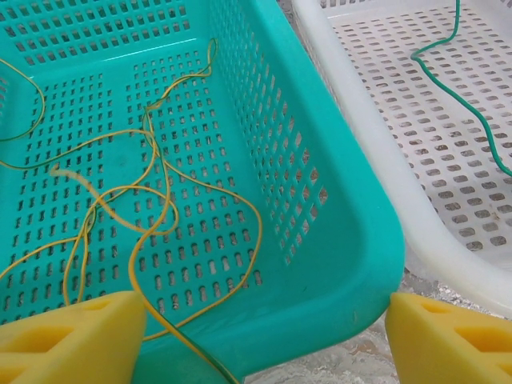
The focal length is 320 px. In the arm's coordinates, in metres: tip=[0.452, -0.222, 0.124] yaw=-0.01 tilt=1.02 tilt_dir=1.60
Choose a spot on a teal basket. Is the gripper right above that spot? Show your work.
Teal basket: pixel (336, 240)
Spot straight below the gripper: (265, 314)
Offset right in the image ~ 0.027 m
Offset up in the image ~ 0.030 m
Image right, in the arm's axes = (cos(yaw), sin(yaw)) = (cos(-0.01), sin(-0.01)) = (1.000, -0.010)
Image up, in the arm's axes = (-sin(yaw), cos(yaw)) = (0.010, 1.000)
Move = offset right * image right + offset up * image up = 0.027 * (1.000, -0.010) + 0.030 * (0.010, 1.000) = (0.027, 0.030) m
Goal = tip + move = (0.452, -0.222) + (0.027, 0.030) = (0.479, -0.192) m
Distance to move = sqrt(0.027**2 + 0.030**2) = 0.040 m
Lined up (within 0.02 m)? 0.040 >= 0.02, so no
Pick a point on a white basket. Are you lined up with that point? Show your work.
White basket: pixel (376, 160)
Spot straight below the gripper: (265, 314)
Offset right in the image ~ 0.041 m
Offset up in the image ~ 0.051 m
Image right, in the arm's axes = (cos(yaw), sin(yaw)) = (cos(-0.01), sin(-0.01)) = (1.000, -0.010)
Image up, in the arm's axes = (-sin(yaw), cos(yaw)) = (0.010, 1.000)
Move = offset right * image right + offset up * image up = 0.041 * (1.000, -0.010) + 0.051 * (0.010, 1.000) = (0.042, 0.051) m
Goal = tip + move = (0.452, -0.222) + (0.042, 0.051) = (0.494, -0.171) m
Distance to move = sqrt(0.042**2 + 0.051**2) = 0.066 m
Lined up (within 0.02 m)? 0.066 >= 0.02, so no
